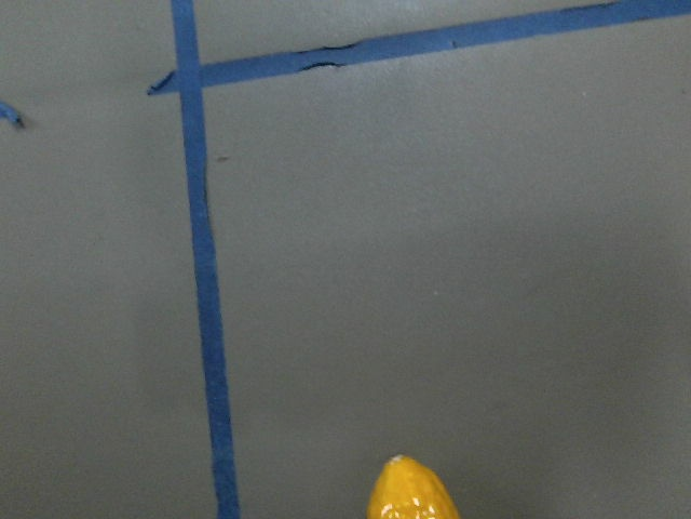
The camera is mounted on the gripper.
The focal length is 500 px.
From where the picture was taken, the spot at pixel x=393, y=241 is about 21.1 cm away.
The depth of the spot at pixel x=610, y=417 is 20.2 cm.
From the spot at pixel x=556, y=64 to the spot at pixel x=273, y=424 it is 19.2 cm.
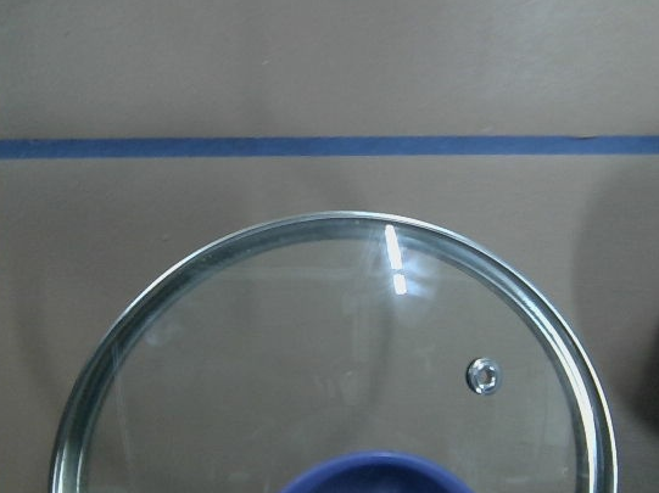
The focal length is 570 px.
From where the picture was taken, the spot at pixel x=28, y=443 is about 27.8 cm away.
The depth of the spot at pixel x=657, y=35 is 30.2 cm.
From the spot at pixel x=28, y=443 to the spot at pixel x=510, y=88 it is 30.4 cm.
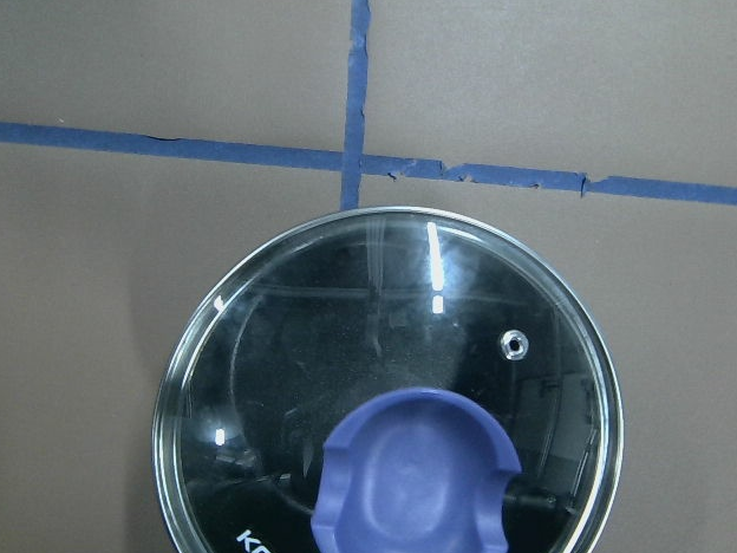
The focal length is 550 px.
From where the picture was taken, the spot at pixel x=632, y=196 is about 30.0 cm away.
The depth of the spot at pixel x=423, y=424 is 16.4 cm.
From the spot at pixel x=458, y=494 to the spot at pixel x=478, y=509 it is 0.7 cm.
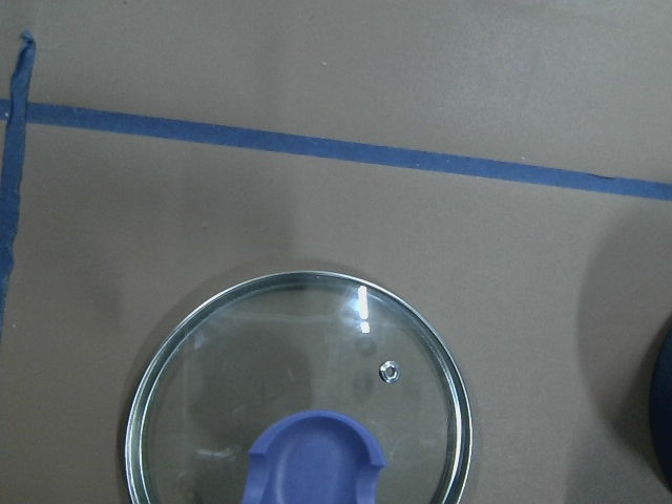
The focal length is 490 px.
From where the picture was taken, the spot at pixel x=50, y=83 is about 23.4 cm away.
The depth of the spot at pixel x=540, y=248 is 27.0 cm.
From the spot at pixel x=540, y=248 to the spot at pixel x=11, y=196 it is 27.1 cm.
